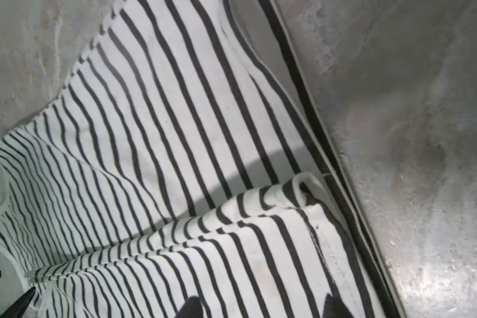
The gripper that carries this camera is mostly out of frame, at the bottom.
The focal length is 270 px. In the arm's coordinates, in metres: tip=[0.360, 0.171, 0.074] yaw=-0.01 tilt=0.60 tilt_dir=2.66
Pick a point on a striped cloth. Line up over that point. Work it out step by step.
Striped cloth: at (168, 199)
Going straight down, the gripper lands at: (317, 236)
Gap right in the picture ≈ -0.119 m
Gap up in the picture ≈ -0.003 m
Picture right, in the arm's axes = (cos(yaw), sin(yaw)) = (cos(-0.01), sin(-0.01)) = (1.000, -0.010)
Picture up, in the arm's axes = (-sin(yaw), cos(yaw)) = (0.010, 1.000)
Move = gap right × picture right + gap up × picture up = -0.119 × (1.000, -0.010) + (-0.003) × (0.010, 1.000) = (-0.119, -0.002) m
Target = tip + move = (0.360, 0.171) + (-0.119, -0.002) = (0.241, 0.169) m
Length of the move = √((-0.119)² + (-0.002)²) = 0.119 m
Lined up already (within 0.02 m)? 0.119 ≥ 0.02, so no
